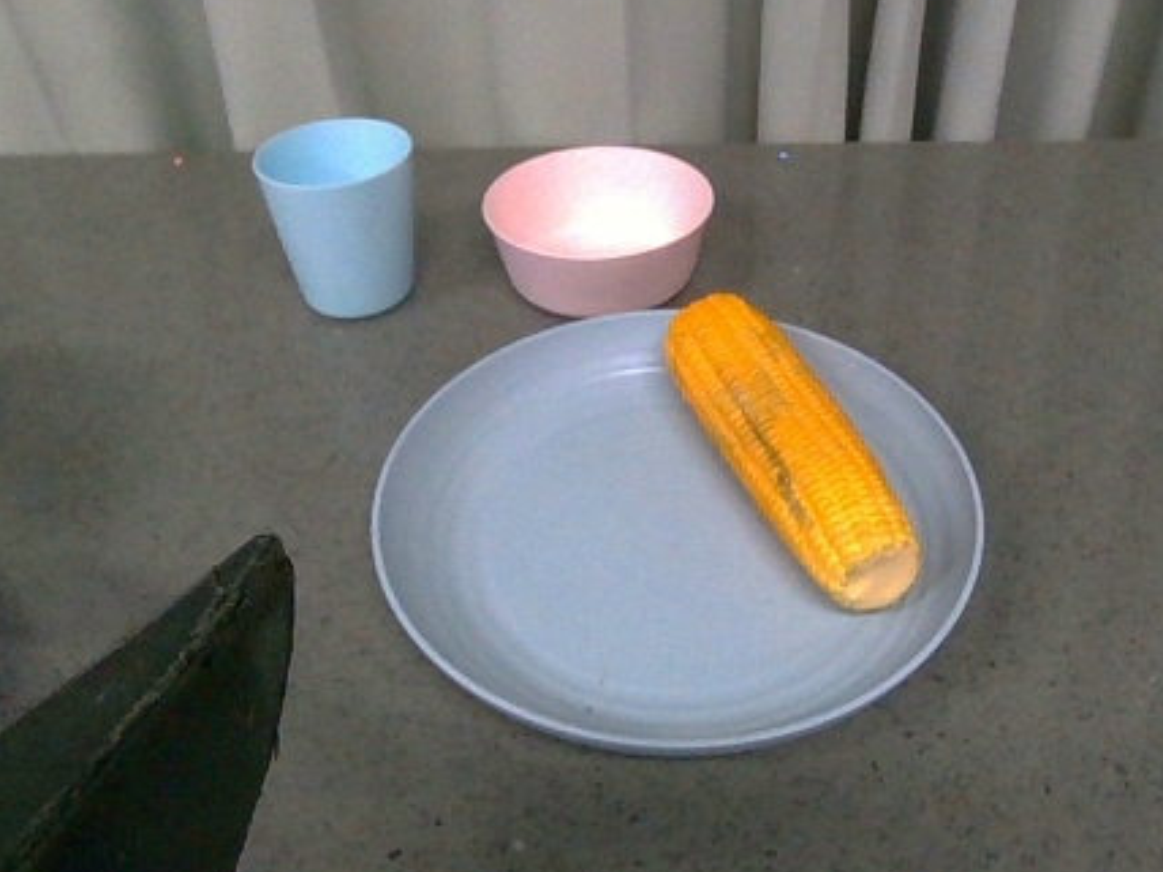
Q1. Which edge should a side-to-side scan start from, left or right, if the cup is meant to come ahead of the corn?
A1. left

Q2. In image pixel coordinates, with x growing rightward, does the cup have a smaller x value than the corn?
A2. yes

